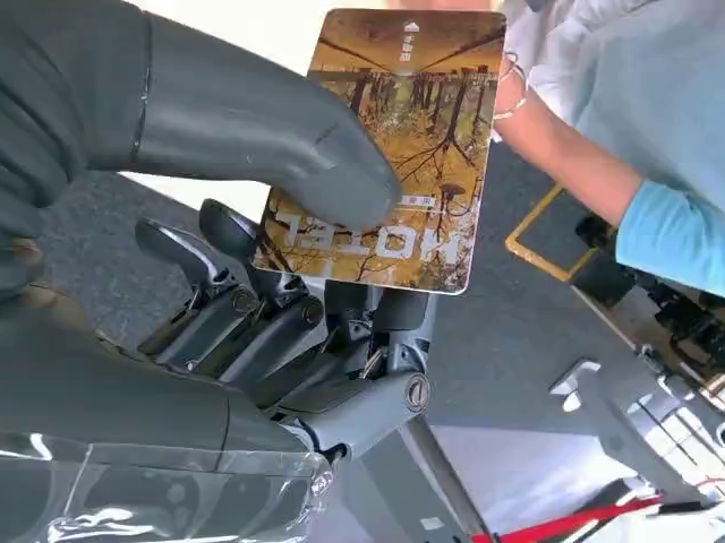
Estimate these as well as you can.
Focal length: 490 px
- Kindly provide the distance between pixel (577, 96) and pixel (161, 276). (Unit: cm)
- Roughly 117.4cm in a straight line.
- i need the depth for pixel (577, 96)
(Unit: cm)
- Somewhere near 74.8cm.
- Compute the depth of pixel (707, 88) in camera coordinates. (Unit: cm)
- I'd estimate 57.3cm.
- Pixel (500, 246) is less than 100cm from camera, true? Answer yes or no.
- no
- If you measured straight from pixel (706, 222) to pixel (556, 128) with a ruler, what would you get, in cm?
- Close to 21.1cm.
